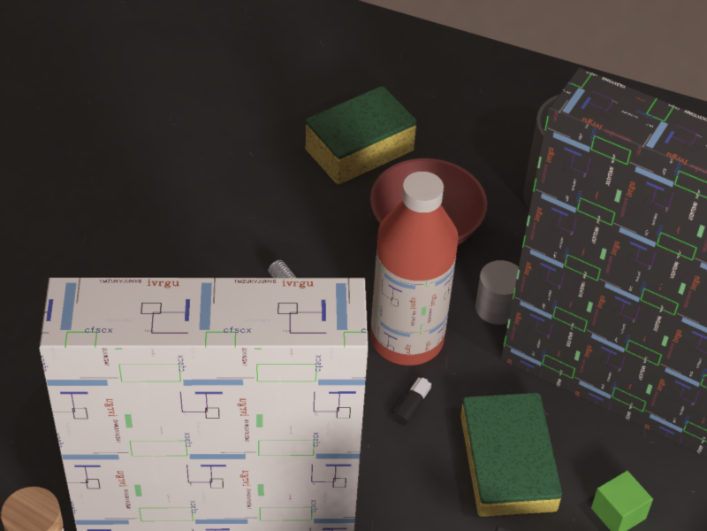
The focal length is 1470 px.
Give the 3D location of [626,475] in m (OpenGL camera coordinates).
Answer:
(0.207, -0.160, -1.119)

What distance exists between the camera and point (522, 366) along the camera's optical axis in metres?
1.214

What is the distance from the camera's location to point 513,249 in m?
1.303

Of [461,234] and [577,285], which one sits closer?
[577,285]

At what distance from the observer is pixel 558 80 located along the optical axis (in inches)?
57.00

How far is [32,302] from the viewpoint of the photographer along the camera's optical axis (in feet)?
4.081

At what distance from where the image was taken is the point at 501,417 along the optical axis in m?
1.155

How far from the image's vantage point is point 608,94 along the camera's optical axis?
1.015 meters

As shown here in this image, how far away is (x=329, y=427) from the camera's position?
936mm

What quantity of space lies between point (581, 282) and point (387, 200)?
10.26 inches

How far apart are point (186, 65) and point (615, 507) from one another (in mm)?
623

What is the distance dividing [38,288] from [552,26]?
1.584m

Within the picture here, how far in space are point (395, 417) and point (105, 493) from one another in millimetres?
275

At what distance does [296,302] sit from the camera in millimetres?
893

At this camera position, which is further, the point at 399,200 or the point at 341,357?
the point at 399,200

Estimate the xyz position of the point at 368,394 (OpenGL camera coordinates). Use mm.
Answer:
(13, -104, -1196)

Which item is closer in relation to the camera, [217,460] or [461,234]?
[217,460]
